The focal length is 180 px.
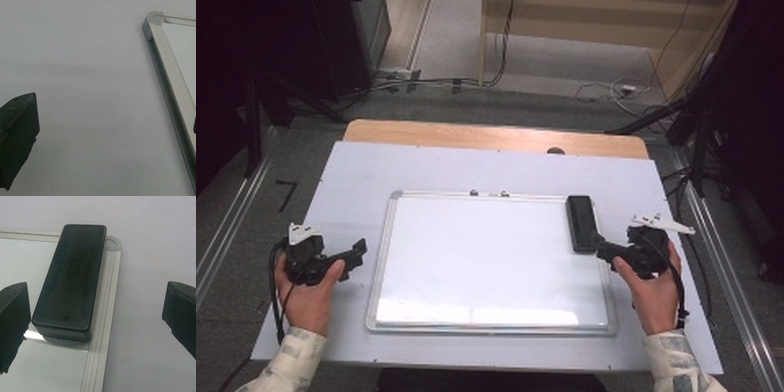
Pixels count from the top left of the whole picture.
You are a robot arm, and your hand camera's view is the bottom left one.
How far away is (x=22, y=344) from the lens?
0.165 meters

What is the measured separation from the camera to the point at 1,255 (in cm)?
22.1

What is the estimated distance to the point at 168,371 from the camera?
157mm

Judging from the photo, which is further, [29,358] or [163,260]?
[163,260]

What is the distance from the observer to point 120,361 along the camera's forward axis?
16.1cm

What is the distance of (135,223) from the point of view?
0.855ft

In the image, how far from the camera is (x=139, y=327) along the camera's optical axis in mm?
178

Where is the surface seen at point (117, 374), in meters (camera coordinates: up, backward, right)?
(-0.070, -0.155, 0.016)

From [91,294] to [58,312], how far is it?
3.3 cm

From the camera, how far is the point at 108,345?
0.552 feet

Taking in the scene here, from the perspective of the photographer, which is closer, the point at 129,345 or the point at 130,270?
the point at 129,345

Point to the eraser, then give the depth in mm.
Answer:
(72, 282), 163 mm

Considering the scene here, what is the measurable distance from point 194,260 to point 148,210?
109 millimetres

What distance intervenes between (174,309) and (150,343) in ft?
0.283

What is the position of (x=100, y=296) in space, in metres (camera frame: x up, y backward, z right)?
(-0.003, -0.187, 0.003)

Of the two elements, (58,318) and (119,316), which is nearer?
(58,318)

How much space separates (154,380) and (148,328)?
0.046 metres

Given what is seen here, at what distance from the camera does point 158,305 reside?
191mm
